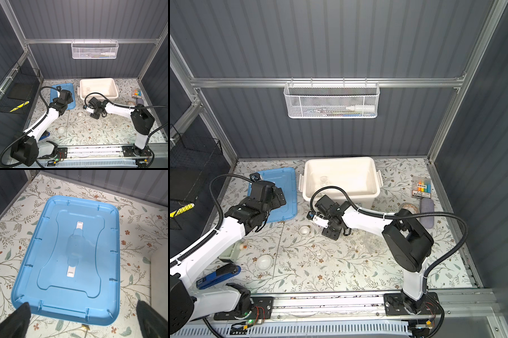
**Question:** You're looking through the wrist camera. How would you move to aim straight at the thin brass-tipped rod @ (85, 327)? (Unit: m)
**Answer:** Right by 0.006 m; down by 0.162 m

**Question:** Estimate how far the blue lid @ (71, 257) sits to the left or right of the gripper tips. (Unit: m)
**Answer:** Left by 0.031 m

**Question:** Compute the distance along the gripper's forward axis from the finger tips to the thin brass-tipped rod @ (85, 327). (Unit: m)
**Answer:** 0.073 m

